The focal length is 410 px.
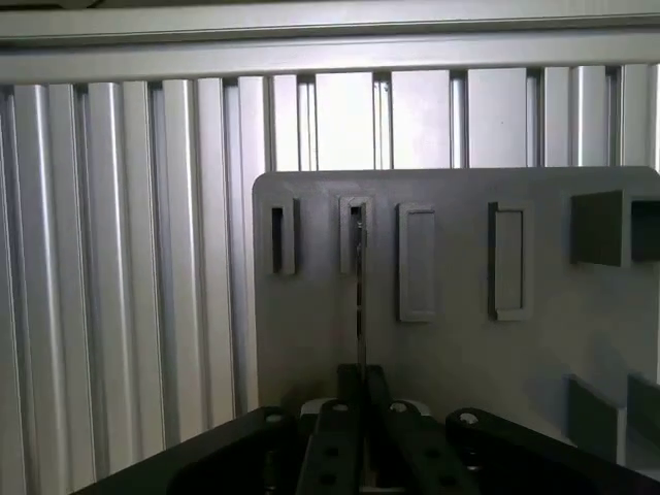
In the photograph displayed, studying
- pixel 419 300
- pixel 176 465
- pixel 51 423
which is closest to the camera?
pixel 176 465

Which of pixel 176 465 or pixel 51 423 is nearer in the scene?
pixel 176 465

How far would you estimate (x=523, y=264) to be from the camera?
198 mm

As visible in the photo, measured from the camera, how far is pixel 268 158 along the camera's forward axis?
0.701 ft

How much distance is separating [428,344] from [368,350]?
0.03 m

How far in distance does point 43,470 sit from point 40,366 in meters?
0.06

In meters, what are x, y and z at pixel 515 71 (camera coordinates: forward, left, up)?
(0.208, -0.096, 0.094)

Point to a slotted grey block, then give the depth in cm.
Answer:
(356, 234), 19.4 cm

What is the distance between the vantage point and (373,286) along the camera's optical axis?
208 millimetres

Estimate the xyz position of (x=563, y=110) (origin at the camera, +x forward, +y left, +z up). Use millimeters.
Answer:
(209, -122, 74)

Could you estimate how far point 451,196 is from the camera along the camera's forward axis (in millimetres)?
205

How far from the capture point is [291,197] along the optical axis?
0.19 metres

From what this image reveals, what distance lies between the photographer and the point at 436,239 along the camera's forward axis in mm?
206

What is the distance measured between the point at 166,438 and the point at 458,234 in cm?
19.2

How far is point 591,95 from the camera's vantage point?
0.21 meters

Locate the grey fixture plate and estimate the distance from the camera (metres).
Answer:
(464, 352), 0.209 metres

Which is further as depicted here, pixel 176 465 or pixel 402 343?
pixel 402 343

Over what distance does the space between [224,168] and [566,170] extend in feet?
0.58

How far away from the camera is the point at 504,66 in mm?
210
